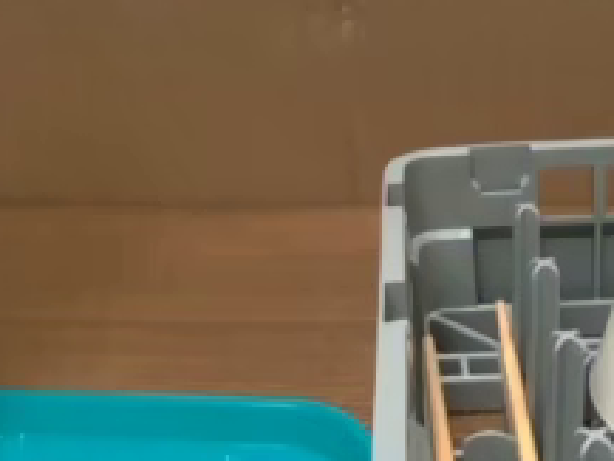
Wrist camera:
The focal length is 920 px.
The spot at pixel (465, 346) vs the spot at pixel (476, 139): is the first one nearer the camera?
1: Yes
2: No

1

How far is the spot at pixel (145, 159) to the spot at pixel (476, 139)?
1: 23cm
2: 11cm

1

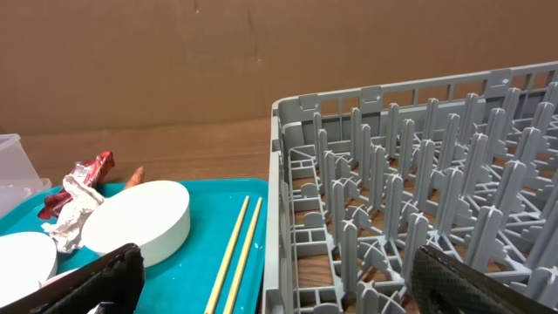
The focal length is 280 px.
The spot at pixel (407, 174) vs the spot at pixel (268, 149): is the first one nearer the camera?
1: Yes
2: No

1

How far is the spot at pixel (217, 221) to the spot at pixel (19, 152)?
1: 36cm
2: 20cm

1

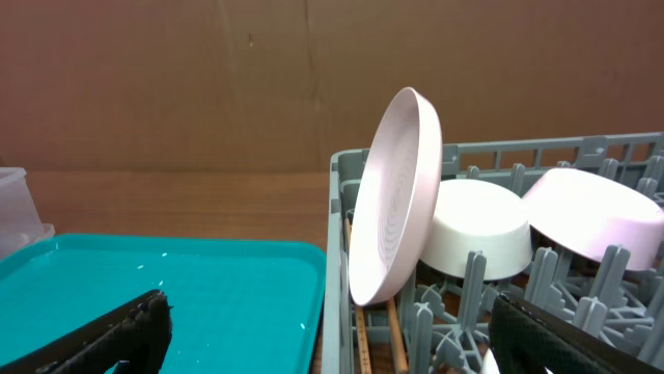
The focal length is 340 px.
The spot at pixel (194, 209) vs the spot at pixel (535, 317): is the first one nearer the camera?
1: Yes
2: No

2

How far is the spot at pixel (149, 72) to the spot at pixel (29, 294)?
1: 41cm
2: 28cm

1

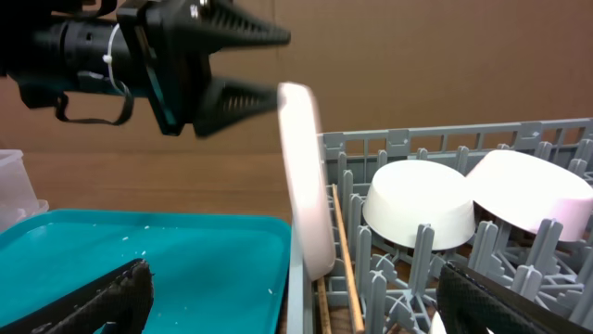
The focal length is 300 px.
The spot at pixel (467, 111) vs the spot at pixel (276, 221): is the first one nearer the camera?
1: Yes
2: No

2

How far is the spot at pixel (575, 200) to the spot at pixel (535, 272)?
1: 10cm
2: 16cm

1

